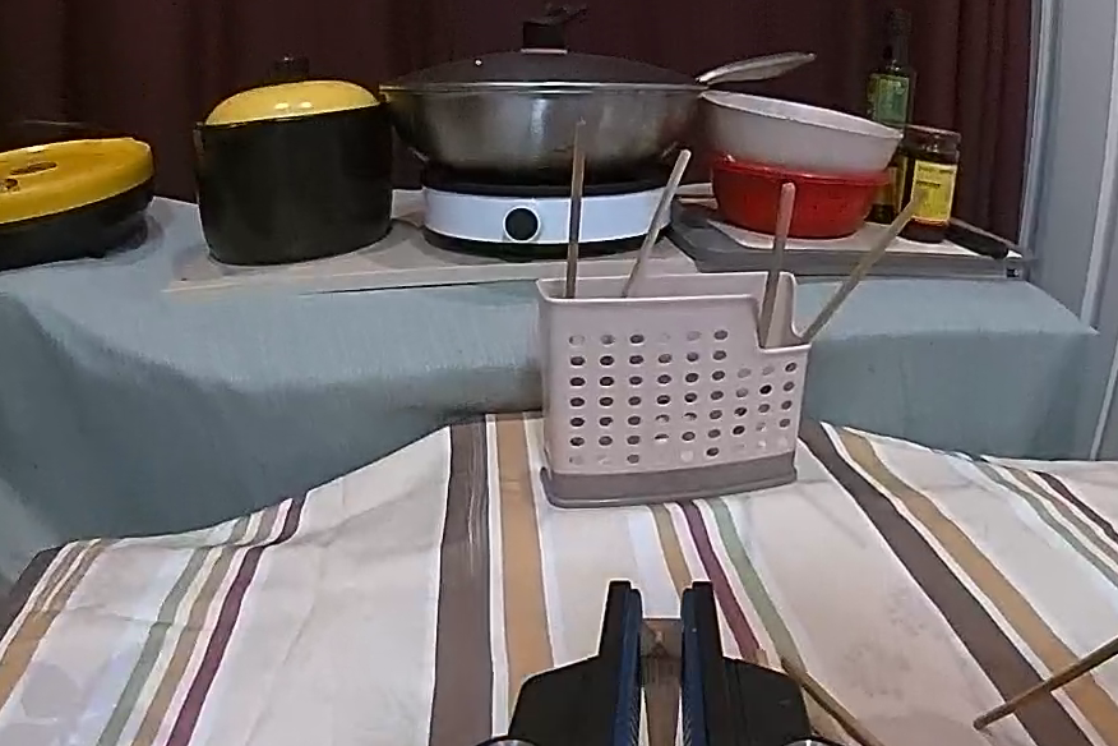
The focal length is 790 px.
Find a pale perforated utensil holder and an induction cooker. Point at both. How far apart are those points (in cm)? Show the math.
Pale perforated utensil holder: pixel (675, 392), depth: about 52.6 cm
Induction cooker: pixel (534, 202), depth: about 66.3 cm
Gap in the image plane: about 20.8 cm
Depth gap = 66.3 - 52.6 = 13.7 cm
Distance = sqrt(gap in the image plane^2 + depth gap^2) = sqrt(20.8^2 + 13.7^2) = 24.9 cm
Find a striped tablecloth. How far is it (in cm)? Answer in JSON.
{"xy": [215, 676], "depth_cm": 35.3}
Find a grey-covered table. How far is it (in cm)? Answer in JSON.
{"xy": [149, 357], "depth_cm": 56.4}
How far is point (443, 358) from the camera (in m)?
0.636
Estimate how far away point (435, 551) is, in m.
0.480
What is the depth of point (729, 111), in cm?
74.6
